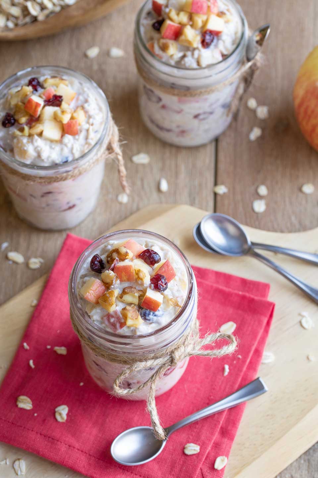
I want to know how far the jar filled with oats and fruit at x=131, y=305 is from the camera. Answer in centimeters. Leave out the unit.
51.7

I want to know how far the glass jar at x=131, y=341 is from the camera. Answer in centimeters. Leave out the unit.
50.9

I want to know how far the jar lip at x=120, y=336 is from the camera. Answer in centimeters. Leave out the unit.
50.7

